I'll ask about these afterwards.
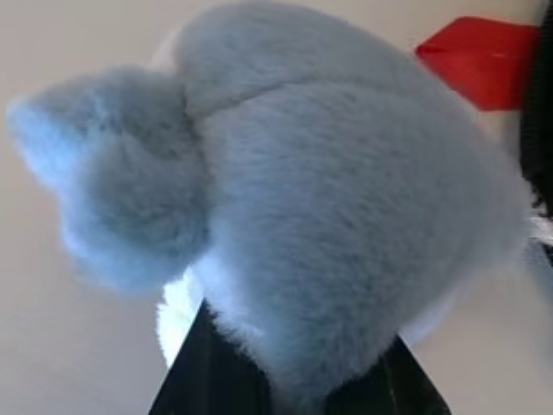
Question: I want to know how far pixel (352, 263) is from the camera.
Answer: About 9.5 centimeters.

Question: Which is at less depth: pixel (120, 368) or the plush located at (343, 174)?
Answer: The plush located at (343, 174).

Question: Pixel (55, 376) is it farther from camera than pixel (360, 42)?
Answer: Yes.

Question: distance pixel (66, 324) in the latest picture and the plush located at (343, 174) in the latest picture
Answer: About 9.9 centimeters.

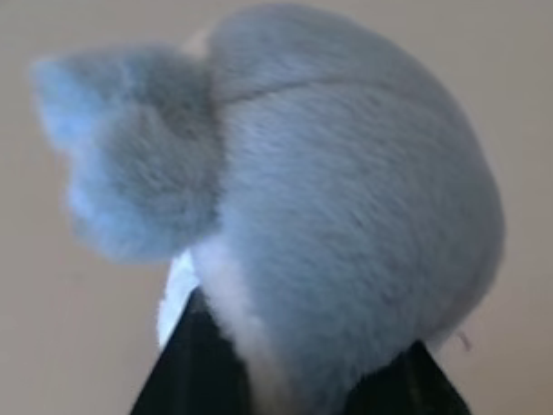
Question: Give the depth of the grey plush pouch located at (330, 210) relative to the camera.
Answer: About 9.5 centimeters.

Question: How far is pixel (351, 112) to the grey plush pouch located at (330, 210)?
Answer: About 1.4 centimeters.

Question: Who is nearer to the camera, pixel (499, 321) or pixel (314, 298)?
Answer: Pixel (314, 298).

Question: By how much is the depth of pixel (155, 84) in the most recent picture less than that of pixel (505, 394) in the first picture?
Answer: 6.0 centimeters.

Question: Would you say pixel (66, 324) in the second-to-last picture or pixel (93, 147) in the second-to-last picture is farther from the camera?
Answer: Pixel (66, 324) in the second-to-last picture.

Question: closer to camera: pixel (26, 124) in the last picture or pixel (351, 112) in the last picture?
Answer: Pixel (351, 112) in the last picture.

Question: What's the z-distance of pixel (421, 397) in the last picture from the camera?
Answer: About 8.9 centimeters.

